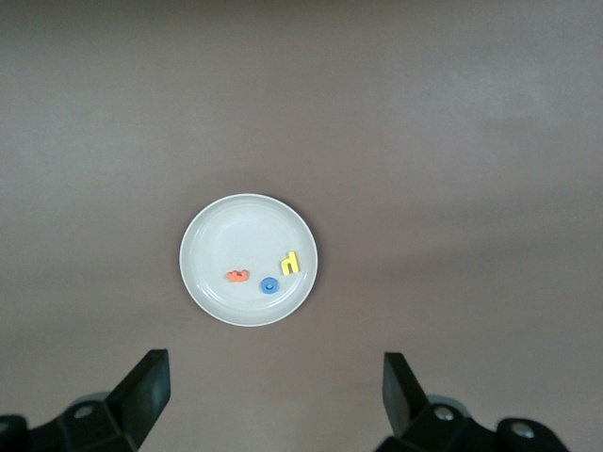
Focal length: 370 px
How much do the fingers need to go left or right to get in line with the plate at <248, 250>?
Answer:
68 millimetres left
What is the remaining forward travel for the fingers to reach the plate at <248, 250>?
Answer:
381 millimetres
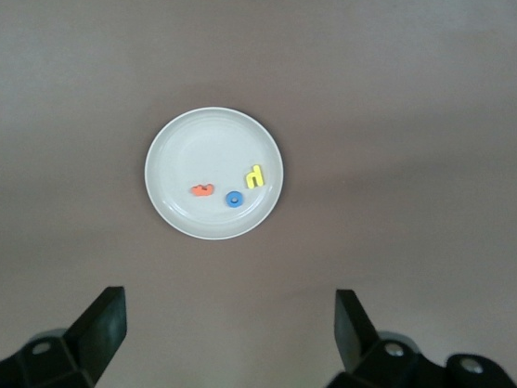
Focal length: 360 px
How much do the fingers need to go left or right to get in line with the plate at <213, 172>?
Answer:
52 millimetres left
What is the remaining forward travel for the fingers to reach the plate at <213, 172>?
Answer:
379 millimetres
